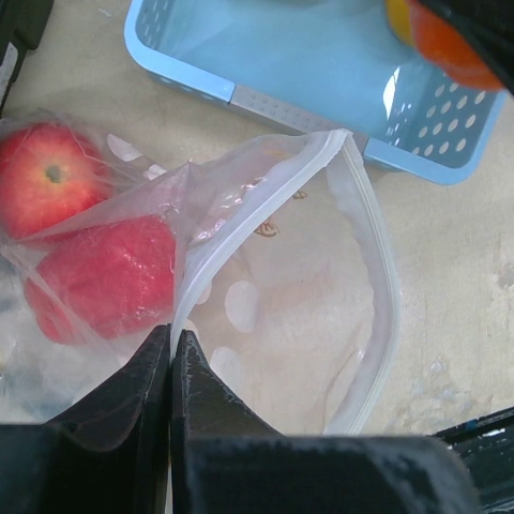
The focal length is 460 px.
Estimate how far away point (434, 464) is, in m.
0.03
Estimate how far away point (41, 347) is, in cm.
30.3
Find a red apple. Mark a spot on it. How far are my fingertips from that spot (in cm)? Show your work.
Where the fingertips would meet: at (175, 335), depth ~ 14.8 cm
Red apple: at (46, 181), depth ~ 25.4 cm
Ahead = object depth - fingertip depth = 25.4 - 14.8 = 10.6 cm
Right of the fingertips ~ -7.7 cm
Down from the fingertips ~ -6.7 cm
Straight-line distance = sqrt(ahead**2 + right**2 + down**2) = sqrt(10.6**2 + (-7.7)**2 + (-6.7)**2) = 14.7 cm
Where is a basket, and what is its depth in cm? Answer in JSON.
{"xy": [241, 53], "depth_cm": 32.3}
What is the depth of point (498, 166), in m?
0.35
